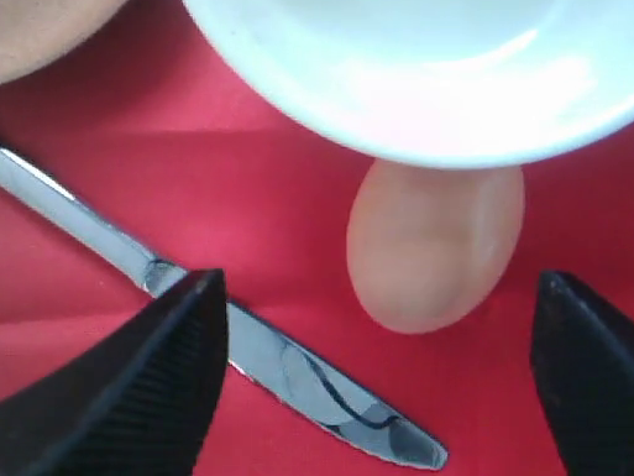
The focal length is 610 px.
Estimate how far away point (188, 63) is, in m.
0.18
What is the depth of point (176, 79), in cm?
17.7
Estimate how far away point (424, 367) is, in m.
0.18
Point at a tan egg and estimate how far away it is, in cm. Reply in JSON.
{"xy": [434, 234], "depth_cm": 14.4}
